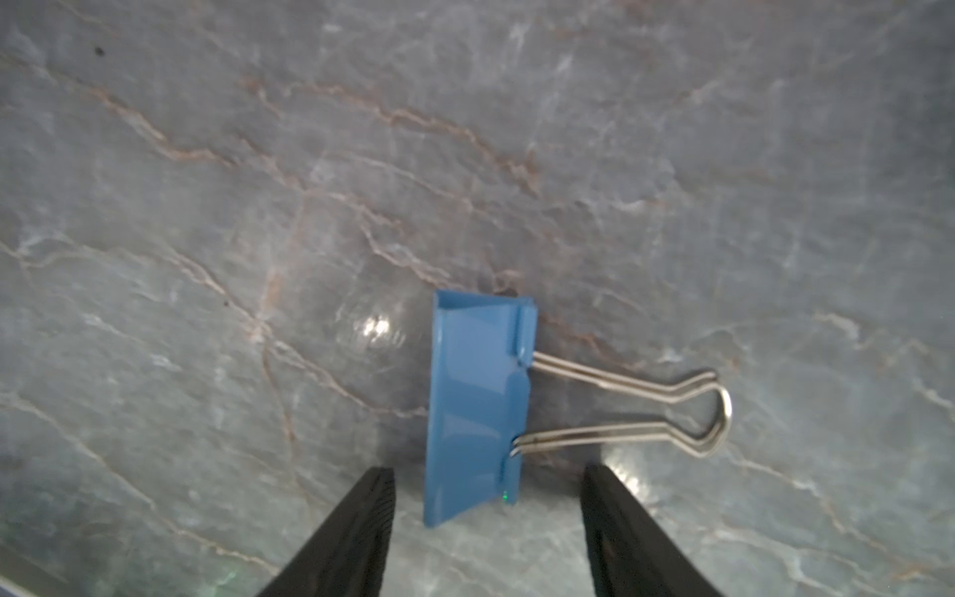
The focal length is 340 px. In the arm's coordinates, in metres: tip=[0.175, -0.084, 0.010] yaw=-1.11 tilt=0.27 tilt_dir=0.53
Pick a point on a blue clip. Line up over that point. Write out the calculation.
Blue clip: pixel (476, 403)
Going straight down, the gripper lands at: (481, 483)
Gap right in the image ≈ -0.001 m
Gap up in the image ≈ 0.027 m
Image right, in the arm's axes = (cos(yaw), sin(yaw)) = (cos(-1.11), sin(-1.11)) = (0.445, -0.896)
Image up, in the arm's axes = (-sin(yaw), cos(yaw)) = (0.896, 0.445)
Move = gap right * image right + gap up * image up = -0.001 * (0.445, -0.896) + 0.027 * (0.896, 0.445) = (0.024, 0.013) m
Target = tip + move = (0.175, -0.084) + (0.024, 0.013) = (0.199, -0.071) m
Length of the move = sqrt(0.024^2 + 0.013^2) = 0.027 m
Lined up before moving (within 0.02 m)? 0.027 >= 0.02, so no
